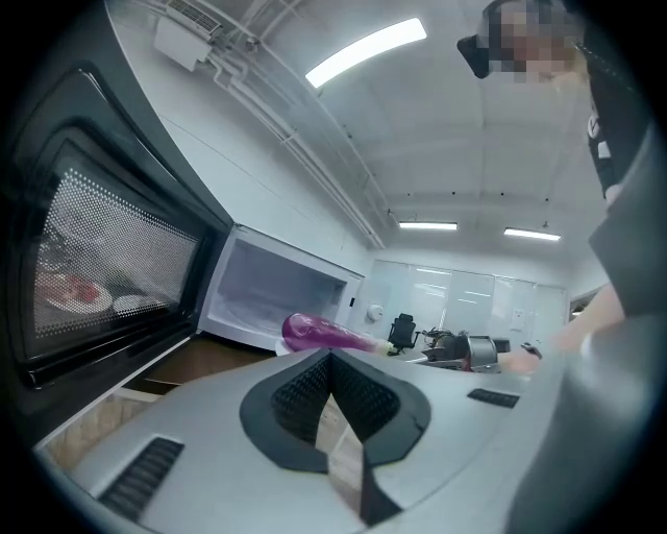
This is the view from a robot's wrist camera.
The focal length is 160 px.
In this picture, how far from the camera is the point at x=270, y=216? Report lengths in meters.
About 2.33 metres.
Guess how far the point at x=398, y=341 is from the lens. Report lengths in meters.
That's 3.00 metres.
Work out how far the point at x=442, y=315 is from the camera's viewpoint. Report lengths in meters.
The point at x=442, y=315 sits about 3.14 metres away.
Compute the depth of the point at x=381, y=223 in camera coordinates. Report lengths in meters.
Maybe 4.35 metres.
